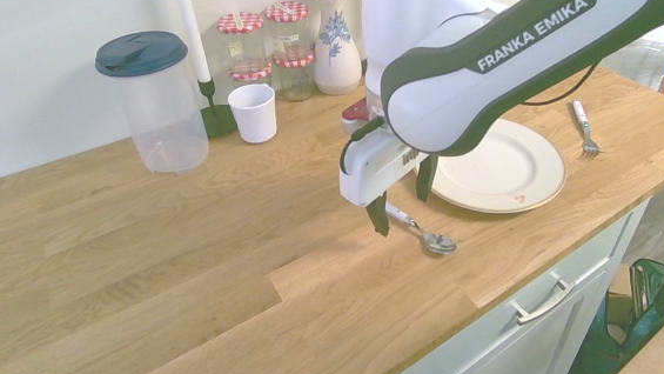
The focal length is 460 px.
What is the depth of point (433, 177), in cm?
65.7
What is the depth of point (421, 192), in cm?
67.6
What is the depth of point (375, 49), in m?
0.47
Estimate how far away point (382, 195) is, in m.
0.57
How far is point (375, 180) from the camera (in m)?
0.54
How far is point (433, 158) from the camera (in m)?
0.63
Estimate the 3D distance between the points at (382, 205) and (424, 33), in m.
0.23
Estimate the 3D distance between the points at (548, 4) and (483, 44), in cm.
5.0
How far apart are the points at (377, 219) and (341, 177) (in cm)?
11.2
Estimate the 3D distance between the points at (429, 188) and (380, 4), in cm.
30.8
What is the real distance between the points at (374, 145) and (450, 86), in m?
0.18
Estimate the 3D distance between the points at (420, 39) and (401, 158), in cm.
16.0
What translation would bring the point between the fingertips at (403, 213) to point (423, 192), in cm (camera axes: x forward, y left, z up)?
1.2, -3.0, 2.9
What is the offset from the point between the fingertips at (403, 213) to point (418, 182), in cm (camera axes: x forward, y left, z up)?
0.9, -2.3, 4.3
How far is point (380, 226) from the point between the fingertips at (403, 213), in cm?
5.1
